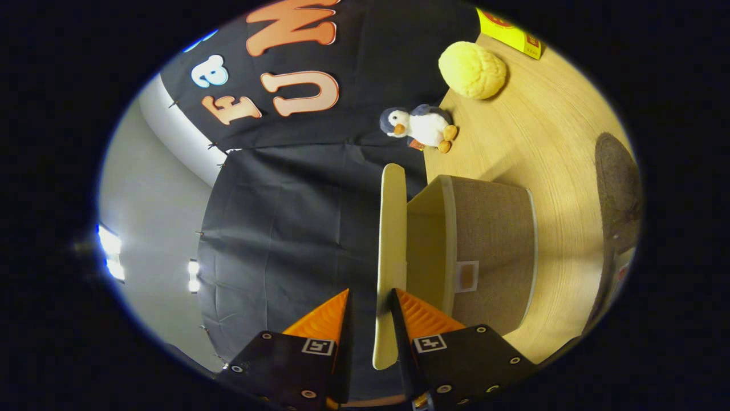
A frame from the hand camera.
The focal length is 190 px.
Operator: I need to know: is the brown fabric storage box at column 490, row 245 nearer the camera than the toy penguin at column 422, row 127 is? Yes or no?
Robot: Yes
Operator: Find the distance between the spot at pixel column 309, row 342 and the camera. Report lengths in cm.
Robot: 6.3 centimeters
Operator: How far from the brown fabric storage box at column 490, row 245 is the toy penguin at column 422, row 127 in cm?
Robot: 41.7 centimeters
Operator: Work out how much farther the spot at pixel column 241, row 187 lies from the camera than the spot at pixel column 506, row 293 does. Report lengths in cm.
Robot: 83.7 centimeters
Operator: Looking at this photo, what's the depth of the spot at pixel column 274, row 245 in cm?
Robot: 87.5 centimeters
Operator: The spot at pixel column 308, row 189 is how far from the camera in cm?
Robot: 98.2 centimeters
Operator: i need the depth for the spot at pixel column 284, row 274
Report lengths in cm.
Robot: 82.9 centimeters
